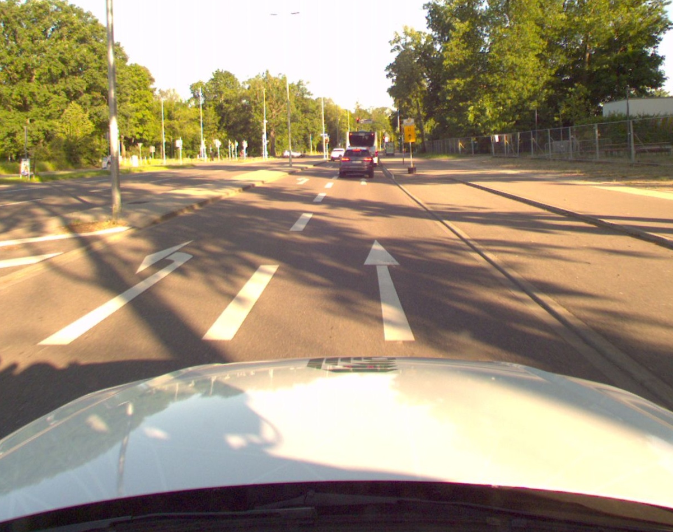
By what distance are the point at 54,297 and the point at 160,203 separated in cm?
920

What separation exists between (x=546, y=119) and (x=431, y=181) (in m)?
35.9

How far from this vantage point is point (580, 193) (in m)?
14.0

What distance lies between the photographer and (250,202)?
1629 cm

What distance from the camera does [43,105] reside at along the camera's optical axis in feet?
194

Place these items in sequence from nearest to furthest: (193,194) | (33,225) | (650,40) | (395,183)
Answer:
(33,225) → (193,194) → (395,183) → (650,40)

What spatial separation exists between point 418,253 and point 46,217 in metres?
9.79

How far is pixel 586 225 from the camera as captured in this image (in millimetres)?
9696

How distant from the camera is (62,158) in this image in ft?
159

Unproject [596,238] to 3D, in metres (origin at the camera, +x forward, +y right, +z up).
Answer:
(8.45, 4.04, 0.43)

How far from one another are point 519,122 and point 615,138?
20155 mm

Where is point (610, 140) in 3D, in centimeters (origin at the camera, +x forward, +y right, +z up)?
(3715, 1942, 866)

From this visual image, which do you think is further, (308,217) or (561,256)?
(308,217)

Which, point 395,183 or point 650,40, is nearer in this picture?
point 395,183

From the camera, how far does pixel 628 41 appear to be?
53.3 meters

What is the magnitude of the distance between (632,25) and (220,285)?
6295cm

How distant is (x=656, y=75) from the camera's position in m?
52.0

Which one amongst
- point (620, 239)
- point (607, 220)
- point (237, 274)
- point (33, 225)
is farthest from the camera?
point (33, 225)

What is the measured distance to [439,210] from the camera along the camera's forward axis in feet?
44.2

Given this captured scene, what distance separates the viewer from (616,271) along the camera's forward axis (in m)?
6.48

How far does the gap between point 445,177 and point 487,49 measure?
3959cm

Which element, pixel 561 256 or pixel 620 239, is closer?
pixel 561 256

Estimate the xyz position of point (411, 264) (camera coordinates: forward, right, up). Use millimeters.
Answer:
(7485, 1028, 45)
